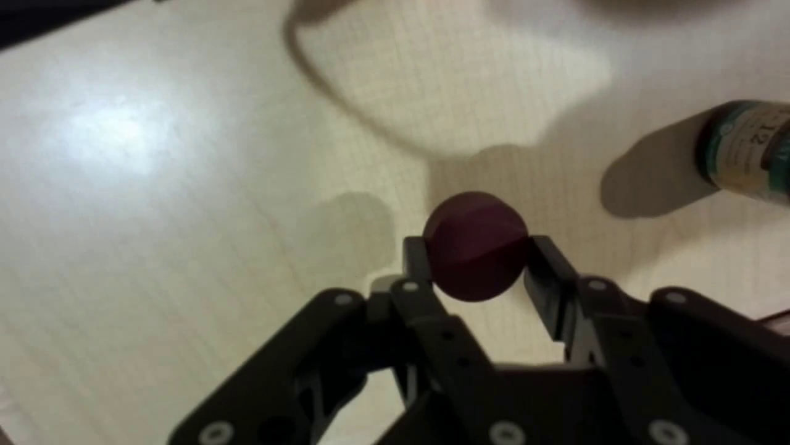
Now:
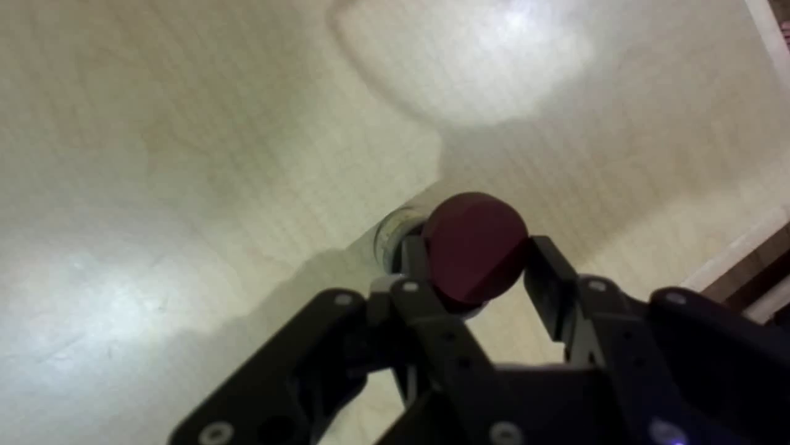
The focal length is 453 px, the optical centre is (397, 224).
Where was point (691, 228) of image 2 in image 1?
out of view
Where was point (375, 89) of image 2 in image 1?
out of view
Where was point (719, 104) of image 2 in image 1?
out of view
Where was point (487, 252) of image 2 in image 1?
moved
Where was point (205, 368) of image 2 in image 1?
[558, 123]
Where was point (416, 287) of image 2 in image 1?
on the gripper
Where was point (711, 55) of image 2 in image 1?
out of view
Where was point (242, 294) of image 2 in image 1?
[632, 54]
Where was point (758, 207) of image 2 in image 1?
out of view
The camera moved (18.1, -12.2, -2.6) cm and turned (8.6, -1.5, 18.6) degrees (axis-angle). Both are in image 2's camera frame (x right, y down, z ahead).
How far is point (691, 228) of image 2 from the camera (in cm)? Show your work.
Match in image 1: out of view, so can't triangulate
Estimated depth ≈ 30.4 cm
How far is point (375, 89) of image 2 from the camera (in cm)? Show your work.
Match in image 1: out of view, so can't triangulate
Estimated depth ≈ 25.5 cm
